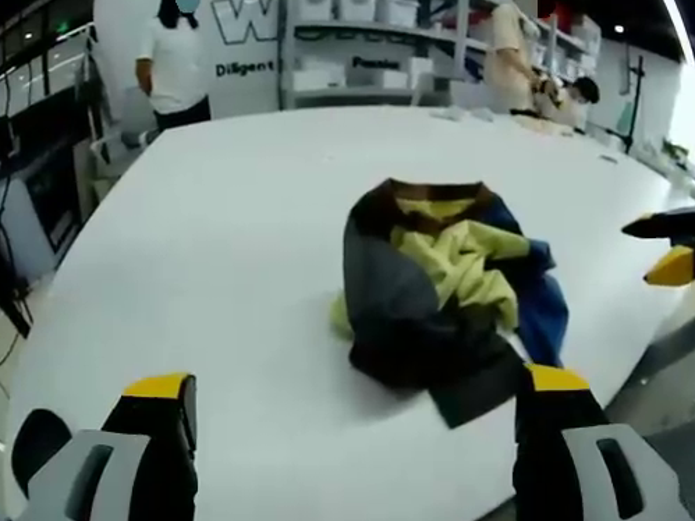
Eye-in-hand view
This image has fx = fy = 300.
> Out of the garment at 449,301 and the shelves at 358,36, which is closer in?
The garment.
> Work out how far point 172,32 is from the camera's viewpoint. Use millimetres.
Approximately 1000 mm.
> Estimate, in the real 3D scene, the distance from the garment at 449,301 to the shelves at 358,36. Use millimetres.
Approximately 2916 mm.
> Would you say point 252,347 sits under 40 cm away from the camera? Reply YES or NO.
YES.
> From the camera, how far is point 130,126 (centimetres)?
Approximately 160.6 cm.
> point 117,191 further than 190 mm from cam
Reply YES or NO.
YES.
